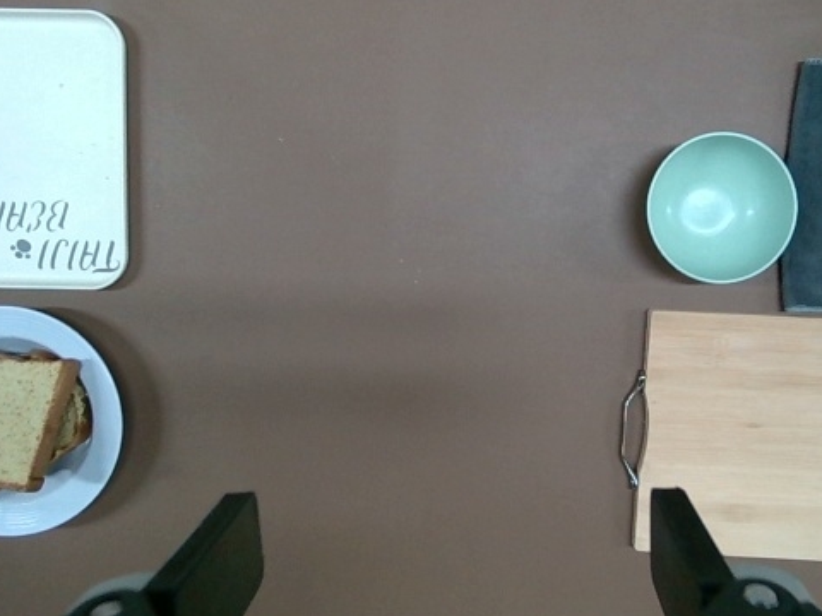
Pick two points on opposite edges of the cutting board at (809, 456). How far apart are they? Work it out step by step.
Actual span ≈ 23.3 cm
Edges: (803, 558), (819, 319)
Span in the image = √((819 − 803)² + (558 − 319)²) = 240 px
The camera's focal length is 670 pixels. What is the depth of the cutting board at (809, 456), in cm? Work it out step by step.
Distance = focal length × actual span / span in the image = 670 × 23.3 / 240 = 65.0 cm
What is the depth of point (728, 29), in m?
0.622
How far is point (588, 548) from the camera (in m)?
0.650
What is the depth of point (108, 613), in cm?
10.2
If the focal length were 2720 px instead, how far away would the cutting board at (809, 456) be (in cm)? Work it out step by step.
Distance = focal length × actual span / span in the image = 2720 × 23.3 / 240 = 264.1 cm
